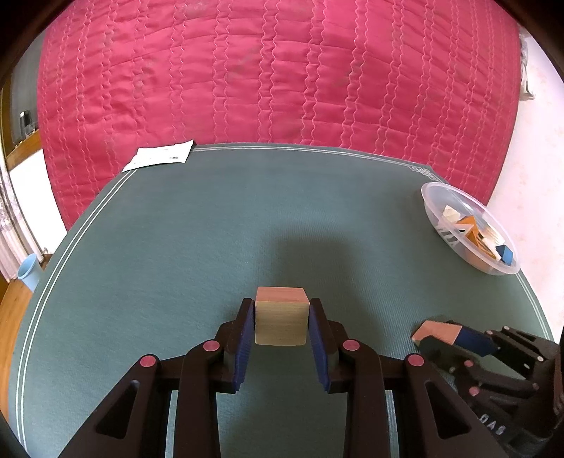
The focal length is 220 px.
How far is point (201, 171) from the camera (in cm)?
33.6
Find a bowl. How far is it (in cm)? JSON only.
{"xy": [437, 194], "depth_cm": 31.4}
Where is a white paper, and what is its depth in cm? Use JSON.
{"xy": [175, 153], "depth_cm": 38.0}
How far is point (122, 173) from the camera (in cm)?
33.0
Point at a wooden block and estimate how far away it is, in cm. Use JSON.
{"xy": [281, 309], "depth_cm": 11.1}
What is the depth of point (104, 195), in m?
0.275
